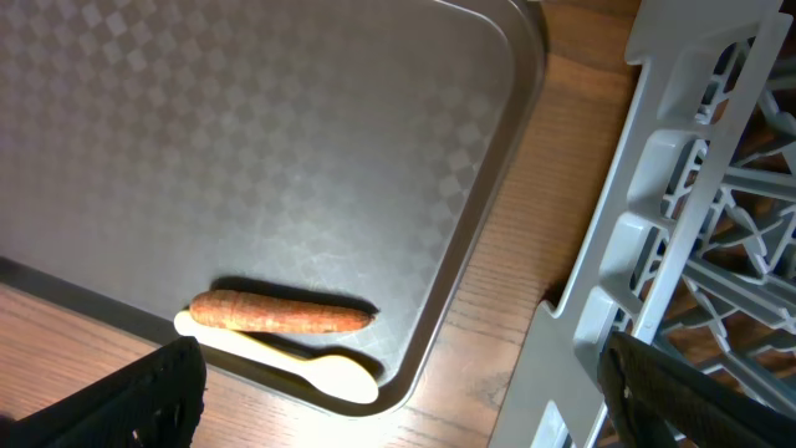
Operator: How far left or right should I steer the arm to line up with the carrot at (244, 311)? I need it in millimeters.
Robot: Roughly 103mm to the left for the carrot at (244, 311).
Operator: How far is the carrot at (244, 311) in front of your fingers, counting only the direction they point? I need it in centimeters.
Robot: 15.0cm or so.
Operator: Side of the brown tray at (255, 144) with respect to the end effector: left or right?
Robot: Hmm, left.
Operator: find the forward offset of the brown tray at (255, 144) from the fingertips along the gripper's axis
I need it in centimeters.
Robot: The brown tray at (255, 144): 19.4cm.
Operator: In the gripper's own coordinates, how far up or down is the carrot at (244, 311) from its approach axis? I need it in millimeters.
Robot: The gripper's vertical error to the carrot at (244, 311), expressed in its own frame, is 97mm down.
